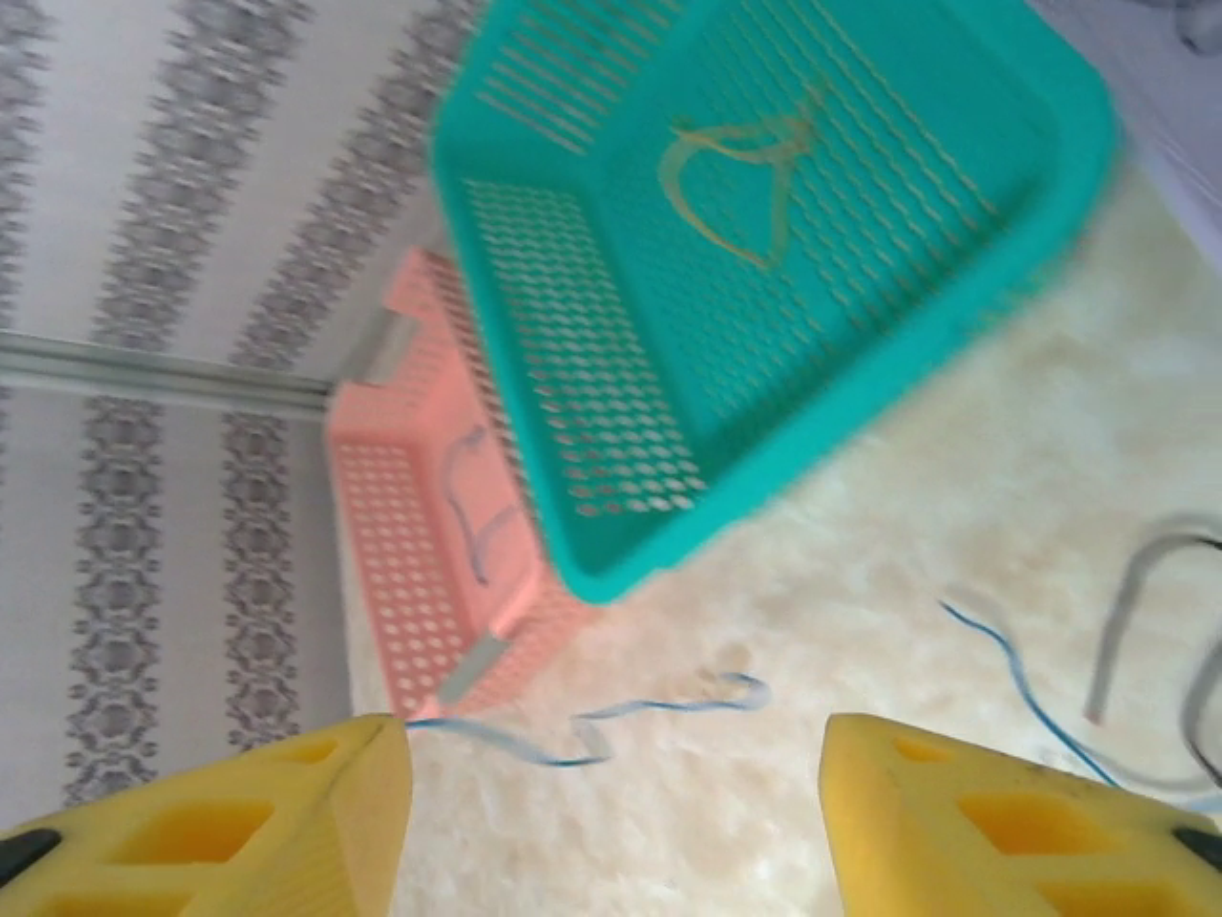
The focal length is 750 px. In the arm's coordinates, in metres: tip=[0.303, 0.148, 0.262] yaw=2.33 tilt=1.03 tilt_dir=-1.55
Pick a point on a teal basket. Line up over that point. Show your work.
Teal basket: pixel (736, 214)
Going straight down, the gripper lands at: (1192, 647)
Error right in the picture ≈ -0.178 m
Error up in the picture ≈ 0.224 m
Picture right, in the arm's axes = (cos(yaw), sin(yaw)) = (cos(2.33), sin(2.33)) = (-0.688, 0.725)
Picture up, in the arm's axes = (-sin(yaw), cos(yaw)) = (-0.725, -0.688)
Move = error right × picture right + error up × picture up = -0.178 × (-0.688, 0.725) + 0.224 × (-0.725, -0.688) = (-0.040, -0.283) m
Target = tip + move = (0.303, 0.148) + (-0.040, -0.283) = (0.263, -0.135) m
Length of the move = √((-0.040)² + (-0.283)²) = 0.286 m
Lined up before the move (within 0.02 m)? 0.286 ≥ 0.02, so no
